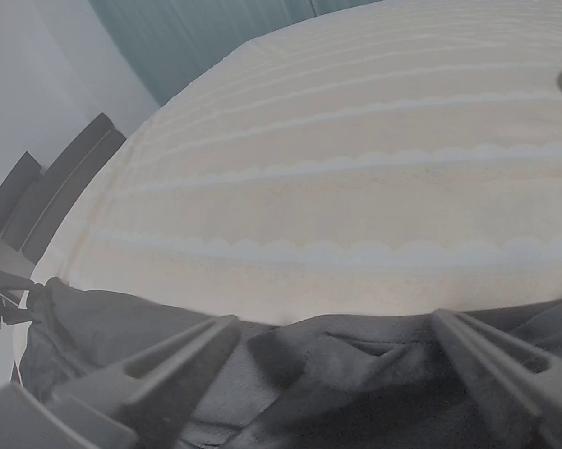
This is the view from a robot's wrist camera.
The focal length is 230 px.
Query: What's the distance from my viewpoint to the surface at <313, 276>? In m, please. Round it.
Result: 0.13 meters
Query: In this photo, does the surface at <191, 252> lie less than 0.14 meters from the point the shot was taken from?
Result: no
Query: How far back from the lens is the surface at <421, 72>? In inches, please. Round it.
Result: 8 inches
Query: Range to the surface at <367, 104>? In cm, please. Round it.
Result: 20 centimeters
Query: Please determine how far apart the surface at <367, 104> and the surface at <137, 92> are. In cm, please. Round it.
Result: 239 centimeters
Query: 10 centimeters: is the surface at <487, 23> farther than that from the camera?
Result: yes
